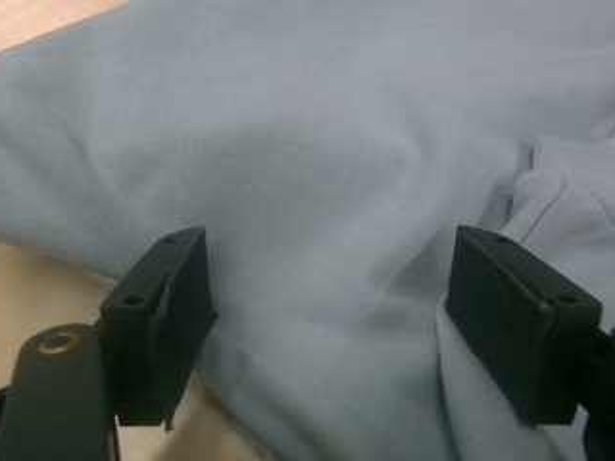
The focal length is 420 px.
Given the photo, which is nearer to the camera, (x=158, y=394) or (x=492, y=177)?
(x=158, y=394)

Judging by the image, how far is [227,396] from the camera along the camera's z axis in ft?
0.275

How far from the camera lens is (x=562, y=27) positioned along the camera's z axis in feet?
0.586

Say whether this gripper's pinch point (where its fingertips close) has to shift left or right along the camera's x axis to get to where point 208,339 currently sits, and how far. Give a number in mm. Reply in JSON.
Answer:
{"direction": "left", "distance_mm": 26}

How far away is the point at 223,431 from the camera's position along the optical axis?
8.4 cm

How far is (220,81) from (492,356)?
11.4cm

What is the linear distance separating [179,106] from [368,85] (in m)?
0.063

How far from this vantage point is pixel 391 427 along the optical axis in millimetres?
83

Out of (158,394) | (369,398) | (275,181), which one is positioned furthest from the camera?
(275,181)

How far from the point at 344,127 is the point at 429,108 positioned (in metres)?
0.034

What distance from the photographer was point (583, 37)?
0.177 m

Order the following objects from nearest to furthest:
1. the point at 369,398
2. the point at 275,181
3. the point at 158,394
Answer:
the point at 158,394
the point at 369,398
the point at 275,181

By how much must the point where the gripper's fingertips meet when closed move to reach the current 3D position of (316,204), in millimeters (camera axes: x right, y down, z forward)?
(-3, -14, -4)

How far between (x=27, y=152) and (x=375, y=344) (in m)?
0.102

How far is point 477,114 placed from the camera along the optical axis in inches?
5.54

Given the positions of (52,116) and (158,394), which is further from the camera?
(52,116)

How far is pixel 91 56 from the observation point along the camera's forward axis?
0.449 ft

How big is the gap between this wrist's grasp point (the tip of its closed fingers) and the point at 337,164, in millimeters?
27

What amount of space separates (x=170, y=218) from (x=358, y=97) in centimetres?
7.4

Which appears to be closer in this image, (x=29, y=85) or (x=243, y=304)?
(x=243, y=304)

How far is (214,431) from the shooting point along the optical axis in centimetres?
8.6

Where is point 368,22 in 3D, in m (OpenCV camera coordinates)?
(0.024, -0.084, 0.169)

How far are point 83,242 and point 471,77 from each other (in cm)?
14.0

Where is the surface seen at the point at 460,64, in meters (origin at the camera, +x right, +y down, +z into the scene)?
(0.058, -0.063, 0.160)

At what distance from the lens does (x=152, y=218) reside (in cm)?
10.1

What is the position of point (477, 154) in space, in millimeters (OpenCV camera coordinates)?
(51, -23, 128)

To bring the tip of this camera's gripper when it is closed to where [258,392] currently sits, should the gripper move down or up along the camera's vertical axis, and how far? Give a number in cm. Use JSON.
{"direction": "down", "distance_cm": 2.5}
